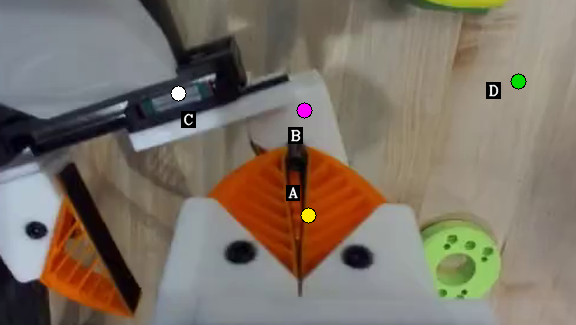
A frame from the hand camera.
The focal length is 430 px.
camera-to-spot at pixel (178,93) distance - 17.0cm
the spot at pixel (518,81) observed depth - 36.7cm
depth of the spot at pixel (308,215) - 16.4cm
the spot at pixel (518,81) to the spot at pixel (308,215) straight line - 29.3cm
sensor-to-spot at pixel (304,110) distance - 18.8cm
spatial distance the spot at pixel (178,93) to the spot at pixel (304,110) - 5.5cm
